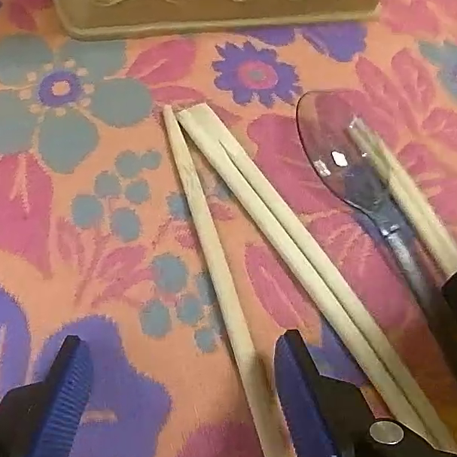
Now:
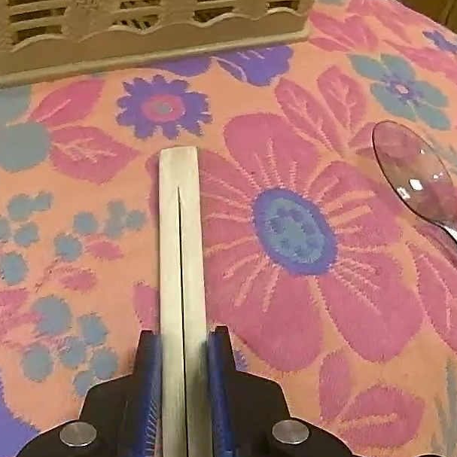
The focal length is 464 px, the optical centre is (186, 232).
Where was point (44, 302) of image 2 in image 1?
[161, 260]
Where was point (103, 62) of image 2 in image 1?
[195, 24]
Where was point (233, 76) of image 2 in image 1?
[317, 50]
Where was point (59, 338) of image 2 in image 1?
[176, 296]
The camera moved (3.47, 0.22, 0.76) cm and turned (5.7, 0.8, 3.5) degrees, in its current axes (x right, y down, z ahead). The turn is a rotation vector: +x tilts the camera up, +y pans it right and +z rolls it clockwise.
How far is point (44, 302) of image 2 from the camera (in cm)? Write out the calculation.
In image 1: (161, 260)
Lens distortion: too large to triangulate
Depth ~ 13.7 cm
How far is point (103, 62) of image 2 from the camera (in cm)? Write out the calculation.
In image 1: (195, 24)
Lens distortion: too large to triangulate
Depth ~ 20.4 cm
